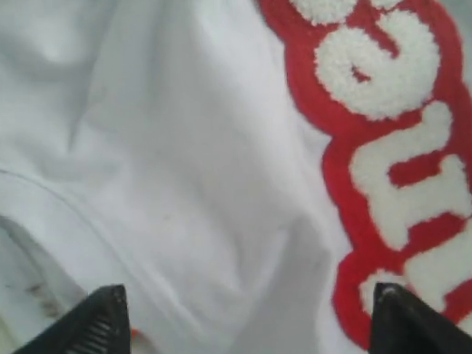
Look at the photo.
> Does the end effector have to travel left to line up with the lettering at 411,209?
No.
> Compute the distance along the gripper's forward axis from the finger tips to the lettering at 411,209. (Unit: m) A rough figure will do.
0.07m.
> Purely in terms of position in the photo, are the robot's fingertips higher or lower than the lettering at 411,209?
Lower.
